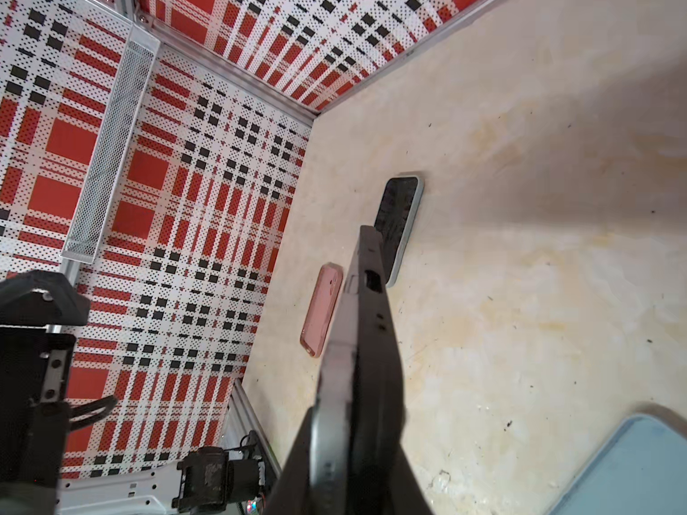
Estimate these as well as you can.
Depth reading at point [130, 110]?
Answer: The depth of point [130, 110] is 641 millimeters.
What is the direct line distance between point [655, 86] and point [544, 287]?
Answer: The distance separating point [655, 86] and point [544, 287] is roughly 162 millimeters.
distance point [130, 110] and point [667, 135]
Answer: distance from point [130, 110] to point [667, 135] is roughly 837 millimeters
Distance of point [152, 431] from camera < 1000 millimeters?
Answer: yes
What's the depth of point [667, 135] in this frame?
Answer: The picture puts point [667, 135] at a depth of 216 millimeters.
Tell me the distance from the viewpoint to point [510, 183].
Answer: From where the picture was taken, point [510, 183] is about 306 millimeters away.
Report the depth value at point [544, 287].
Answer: The camera is separated from point [544, 287] by 258 millimeters.
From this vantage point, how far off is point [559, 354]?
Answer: In this image, the depth of point [559, 354] is roughly 237 millimeters.
